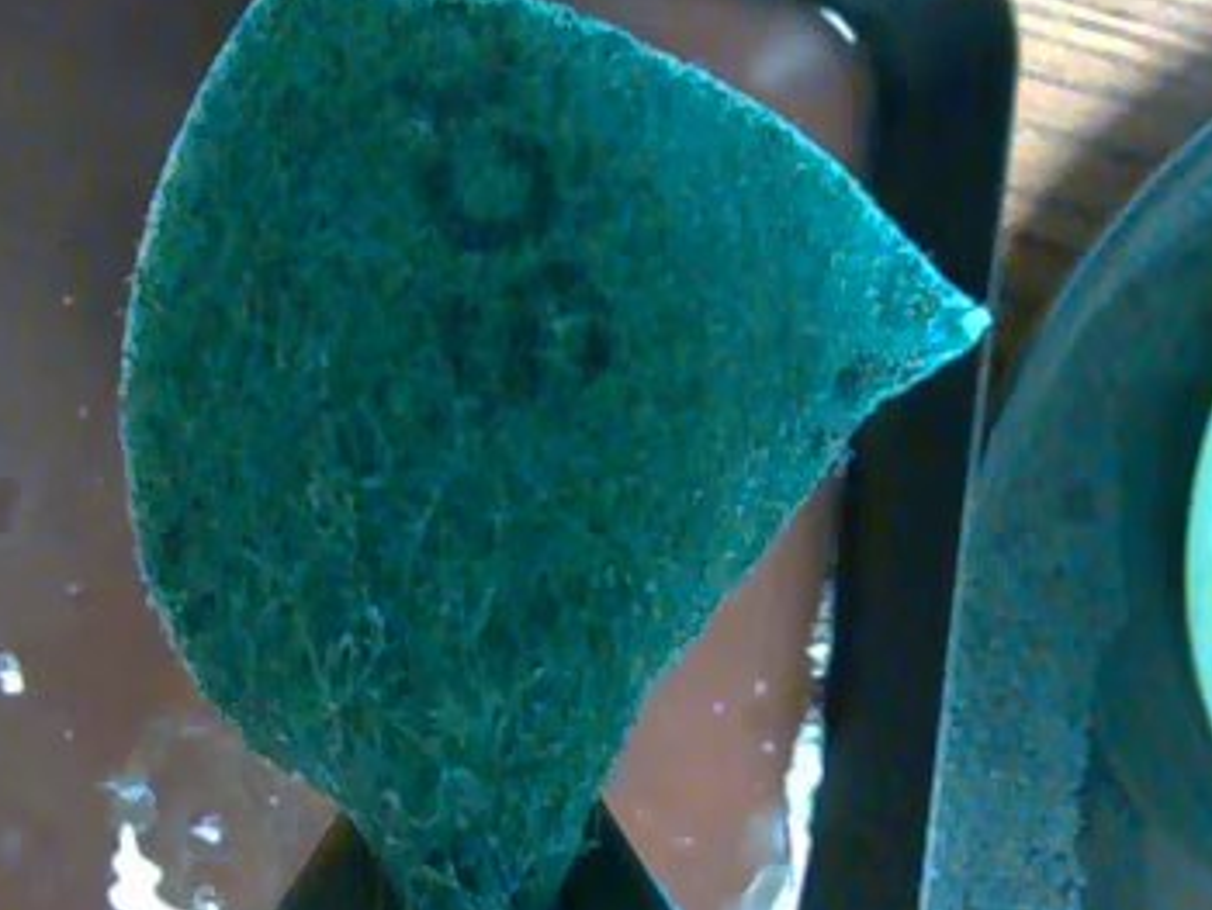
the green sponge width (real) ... 5.1 centimeters.
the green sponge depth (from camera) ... 8.2 centimeters.
